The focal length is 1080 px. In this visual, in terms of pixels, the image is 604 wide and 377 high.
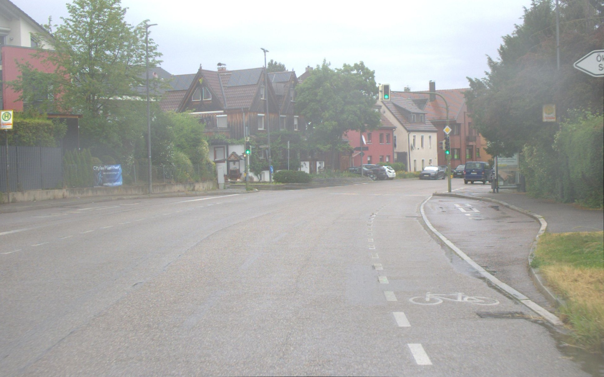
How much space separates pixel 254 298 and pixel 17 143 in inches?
1087

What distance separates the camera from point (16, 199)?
3814 cm

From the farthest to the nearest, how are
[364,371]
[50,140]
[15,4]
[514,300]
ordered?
[15,4] → [50,140] → [514,300] → [364,371]

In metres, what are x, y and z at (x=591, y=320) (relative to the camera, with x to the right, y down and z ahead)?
(2.61, 1.21, 9.67)

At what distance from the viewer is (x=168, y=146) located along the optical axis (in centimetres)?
5821

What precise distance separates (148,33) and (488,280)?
41057 millimetres

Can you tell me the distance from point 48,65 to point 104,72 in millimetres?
10986

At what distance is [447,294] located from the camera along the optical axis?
43.9 feet

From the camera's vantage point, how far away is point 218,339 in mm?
9785

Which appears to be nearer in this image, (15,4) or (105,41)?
(105,41)

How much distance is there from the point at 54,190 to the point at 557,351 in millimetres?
34859

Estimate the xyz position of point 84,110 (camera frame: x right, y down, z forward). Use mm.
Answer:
(-10136, -3474, 50638)

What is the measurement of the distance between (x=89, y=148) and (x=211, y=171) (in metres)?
15.1

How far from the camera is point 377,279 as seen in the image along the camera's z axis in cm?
1515

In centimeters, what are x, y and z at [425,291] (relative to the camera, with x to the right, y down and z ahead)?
(160, 135, 1376)

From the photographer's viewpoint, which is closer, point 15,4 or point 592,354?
point 592,354

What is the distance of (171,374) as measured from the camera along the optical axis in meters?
8.14

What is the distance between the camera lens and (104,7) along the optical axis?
173 feet

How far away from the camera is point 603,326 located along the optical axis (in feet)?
29.1

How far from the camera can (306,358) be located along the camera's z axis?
8874 millimetres

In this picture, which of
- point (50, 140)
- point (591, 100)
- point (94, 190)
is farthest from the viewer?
point (94, 190)

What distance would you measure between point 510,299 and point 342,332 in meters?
3.43

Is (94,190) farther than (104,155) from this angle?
No
